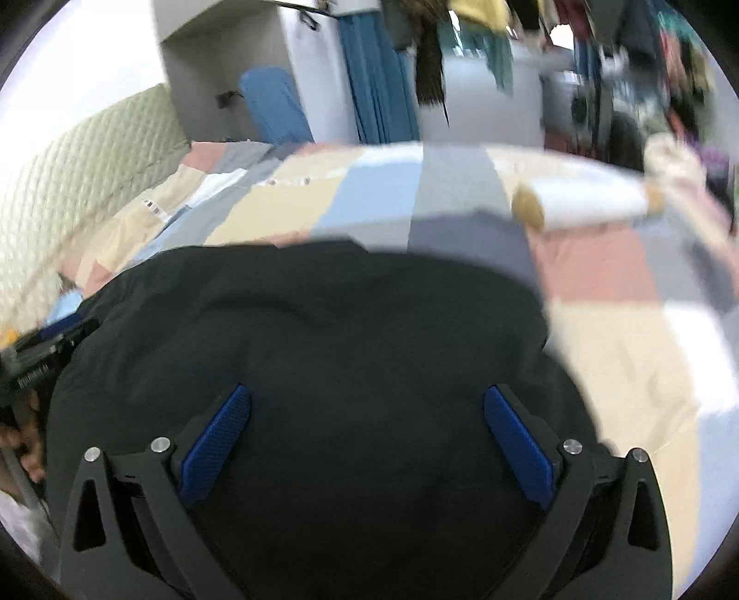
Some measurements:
Distance between the spot at [418, 489] and the spot at [515, 114] please
Answer in cm. Digits only.
231.7
What's the depth of the spot at [568, 297] in this frame? Answer in cm. Digits only.
25.5
Tell me how far into the scene the spot at [418, 489] sits, measured from the camera. Answer in cm. Digits only.
8.5
what depth is the spot at [462, 105] at
Answer in cm. Digits only.
161.2
